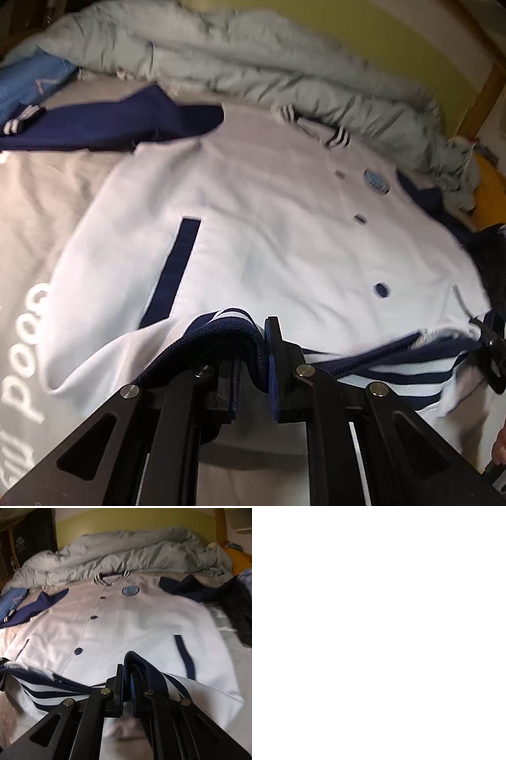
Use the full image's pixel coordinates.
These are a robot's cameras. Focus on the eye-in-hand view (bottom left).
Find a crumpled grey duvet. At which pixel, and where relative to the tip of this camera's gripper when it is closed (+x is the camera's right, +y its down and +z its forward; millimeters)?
(135, 553), offset (52, -465, 392)

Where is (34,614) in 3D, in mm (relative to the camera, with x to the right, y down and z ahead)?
(-365, -83, 367)

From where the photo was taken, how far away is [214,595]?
0.244m

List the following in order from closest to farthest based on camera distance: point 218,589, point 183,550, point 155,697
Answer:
point 155,697, point 218,589, point 183,550

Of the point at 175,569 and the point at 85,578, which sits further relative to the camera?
the point at 85,578

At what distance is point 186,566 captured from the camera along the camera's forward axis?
511 millimetres

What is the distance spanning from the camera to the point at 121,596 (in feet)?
1.211

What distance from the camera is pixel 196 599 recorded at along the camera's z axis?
10.58 inches

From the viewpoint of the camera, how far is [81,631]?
27.2cm

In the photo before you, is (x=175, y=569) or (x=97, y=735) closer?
(x=97, y=735)

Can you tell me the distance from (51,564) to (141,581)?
0.574 metres

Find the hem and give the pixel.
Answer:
[144,667]

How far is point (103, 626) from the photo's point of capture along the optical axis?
272 millimetres

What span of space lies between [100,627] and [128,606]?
0.348ft

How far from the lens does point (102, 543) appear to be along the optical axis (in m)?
0.507

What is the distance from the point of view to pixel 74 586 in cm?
55.5

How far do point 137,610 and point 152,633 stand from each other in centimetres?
9.9

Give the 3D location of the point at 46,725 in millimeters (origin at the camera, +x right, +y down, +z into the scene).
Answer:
(-46, 52, 42)

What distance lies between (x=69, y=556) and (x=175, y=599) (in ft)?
2.071
